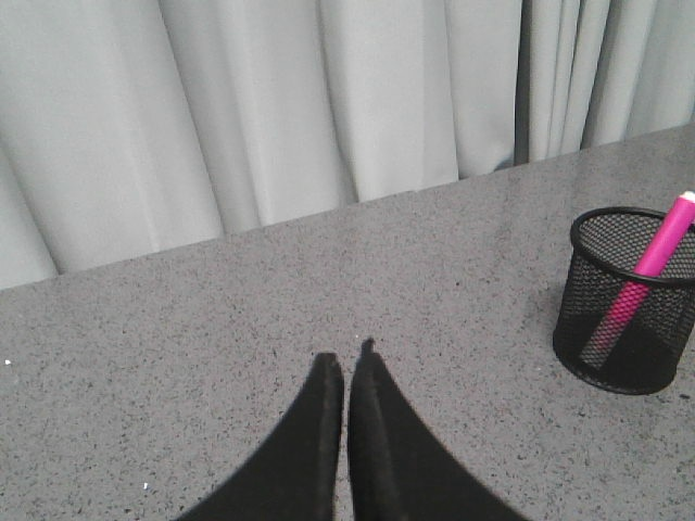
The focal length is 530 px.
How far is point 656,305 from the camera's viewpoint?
31.9 centimetres

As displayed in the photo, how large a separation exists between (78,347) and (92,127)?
7.47 inches

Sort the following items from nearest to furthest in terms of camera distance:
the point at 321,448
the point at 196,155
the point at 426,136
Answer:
the point at 321,448 < the point at 196,155 < the point at 426,136

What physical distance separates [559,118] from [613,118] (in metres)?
0.082

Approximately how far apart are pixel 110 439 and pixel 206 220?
0.802 ft

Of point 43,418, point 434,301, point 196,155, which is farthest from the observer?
point 196,155

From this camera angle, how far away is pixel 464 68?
0.616 m

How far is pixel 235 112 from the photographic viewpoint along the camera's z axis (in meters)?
0.516

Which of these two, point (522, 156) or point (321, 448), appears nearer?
point (321, 448)

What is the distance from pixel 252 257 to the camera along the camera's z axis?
0.523 metres

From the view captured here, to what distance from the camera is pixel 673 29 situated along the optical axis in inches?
26.76

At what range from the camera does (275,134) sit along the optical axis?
527 mm

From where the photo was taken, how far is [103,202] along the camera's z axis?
514 millimetres

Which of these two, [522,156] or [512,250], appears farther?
[522,156]

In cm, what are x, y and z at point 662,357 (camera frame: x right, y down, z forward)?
(20.1, 7.6, 34.5)

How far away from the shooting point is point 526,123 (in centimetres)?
68.5

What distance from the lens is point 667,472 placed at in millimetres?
310

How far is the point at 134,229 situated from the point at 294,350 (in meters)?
0.226

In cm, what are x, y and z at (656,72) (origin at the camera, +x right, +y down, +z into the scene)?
(40.1, -21.7, 70.4)

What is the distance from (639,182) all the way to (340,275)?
1.185 ft

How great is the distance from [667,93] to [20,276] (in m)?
0.798

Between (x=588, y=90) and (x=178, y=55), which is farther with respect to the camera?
(x=588, y=90)

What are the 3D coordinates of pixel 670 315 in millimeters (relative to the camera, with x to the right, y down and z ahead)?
(191, 45, 321)
